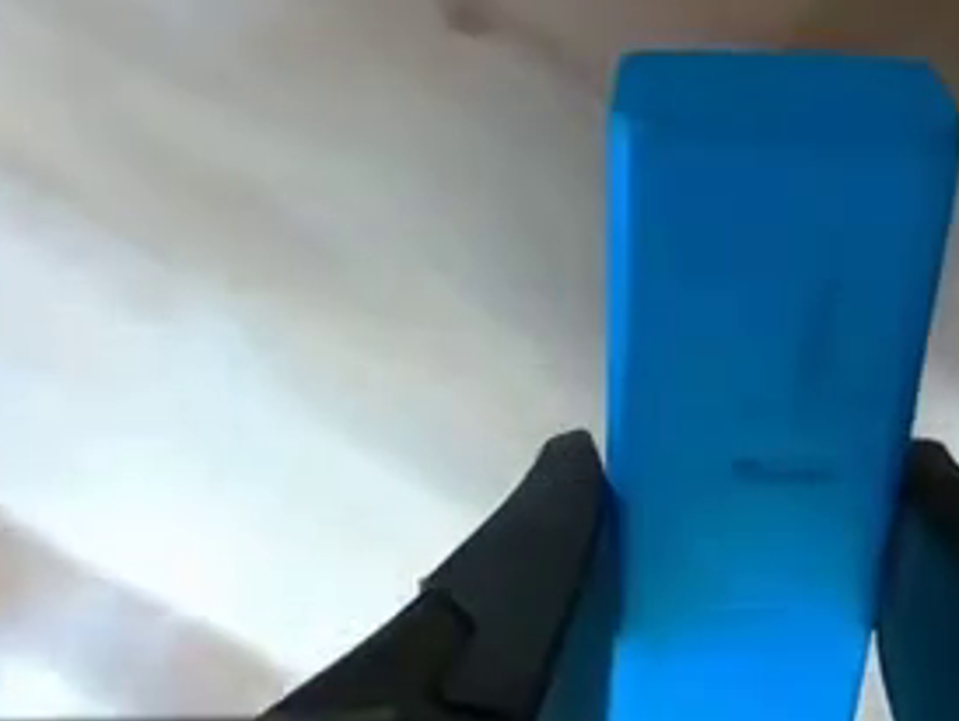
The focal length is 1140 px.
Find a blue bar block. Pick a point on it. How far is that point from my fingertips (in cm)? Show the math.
Where the fingertips would meet: at (735, 503), depth: about 11.0 cm
Blue bar block: at (785, 152), depth: about 7.8 cm
Forward = object depth - fingertip depth = 7.8 - 11.0 = -3.2 cm
Right of the fingertips: about 0.0 cm
Down from the fingertips: about -3.0 cm
Total distance = sqrt(forward^2 + right^2 + down^2) = sqrt((-3.2)^2 + 0.0^2 + (-3.0)^2) = 4.4 cm
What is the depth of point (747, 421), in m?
0.09
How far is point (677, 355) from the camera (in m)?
0.09
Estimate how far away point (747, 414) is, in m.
0.09
